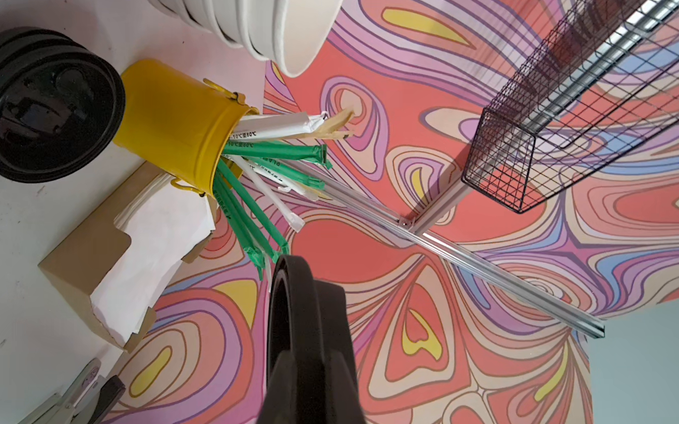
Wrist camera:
the lid seen at x=53, y=116 or the spot at pixel x=502, y=133 in front ... The lid seen at x=53, y=116
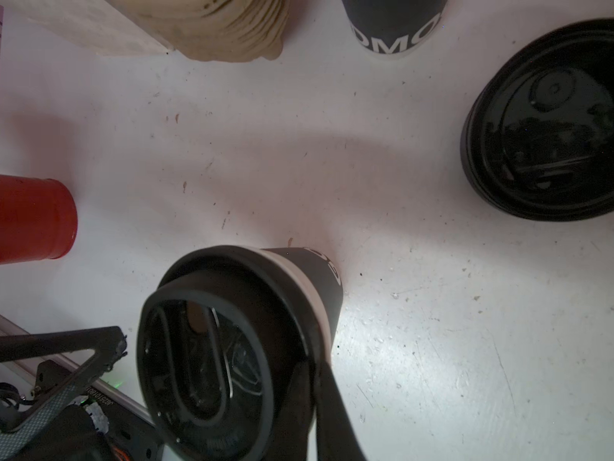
the red pencil pot seen at x=15, y=223 or the spot at pixel x=580, y=197 in front ... The spot at pixel x=580, y=197
